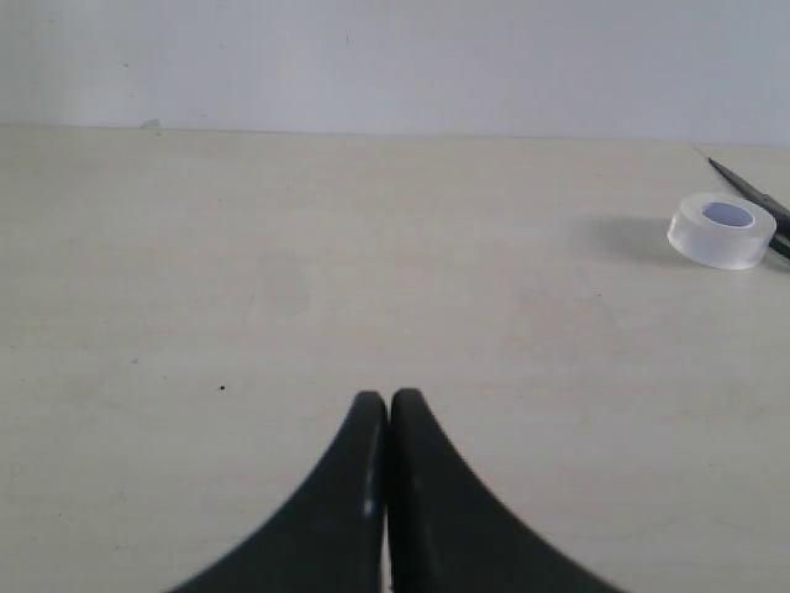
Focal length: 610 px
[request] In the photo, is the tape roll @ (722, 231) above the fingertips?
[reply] Yes.
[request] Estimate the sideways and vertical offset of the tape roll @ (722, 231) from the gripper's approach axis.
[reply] 258 millimetres to the right; 63 millimetres down.
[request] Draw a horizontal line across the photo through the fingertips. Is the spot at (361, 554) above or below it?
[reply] Below.
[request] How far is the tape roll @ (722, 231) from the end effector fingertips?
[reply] Approximately 439 millimetres.
